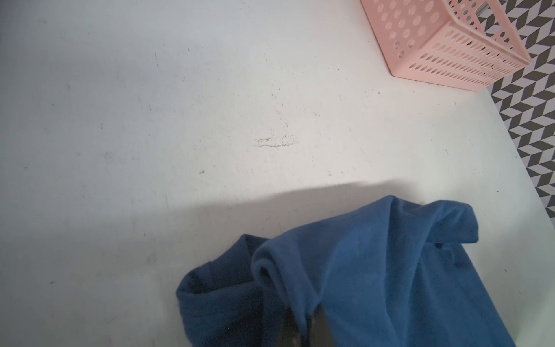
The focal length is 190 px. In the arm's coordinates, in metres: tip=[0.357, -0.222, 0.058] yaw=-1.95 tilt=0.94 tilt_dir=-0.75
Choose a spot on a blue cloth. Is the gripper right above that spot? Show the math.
Blue cloth: at (432, 298)
Going straight down, the gripper lands at: (261, 285)
Gap right in the image ≈ 0.131 m
Gap up in the image ≈ -0.011 m
Image right, in the arm's axes = (cos(yaw), sin(yaw)) = (cos(-1.95), sin(-1.95)) = (-0.370, -0.929)
Image up, in the arm's axes = (-sin(yaw), cos(yaw)) = (0.929, -0.370)
Move = gap right × image right + gap up × image up = 0.131 × (-0.370, -0.929) + (-0.011) × (0.929, -0.370) = (-0.059, -0.118) m
Target = tip + move = (0.357, -0.222) + (-0.059, -0.118) = (0.298, -0.340) m
Distance to move = √((-0.059)² + (-0.118)²) = 0.132 m
Lined up (within 0.02 m)? 0.132 ≥ 0.02, so no
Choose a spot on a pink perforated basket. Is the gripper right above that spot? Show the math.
Pink perforated basket: at (436, 46)
Going straight down, the gripper lands at: (261, 285)
Gap right in the image ≈ 0.195 m
Gap up in the image ≈ 0.254 m
Image right, in the arm's axes = (cos(yaw), sin(yaw)) = (cos(-1.95), sin(-1.95)) = (-0.370, -0.929)
Image up, in the arm's axes = (-sin(yaw), cos(yaw)) = (0.929, -0.370)
Move = gap right × image right + gap up × image up = 0.195 × (-0.370, -0.929) + 0.254 × (0.929, -0.370) = (0.164, -0.275) m
Target = tip + move = (0.357, -0.222) + (0.164, -0.275) = (0.521, -0.497) m
Distance to move = √(0.164² + (-0.275)²) = 0.320 m
Lined up (within 0.02 m)? 0.320 ≥ 0.02, so no
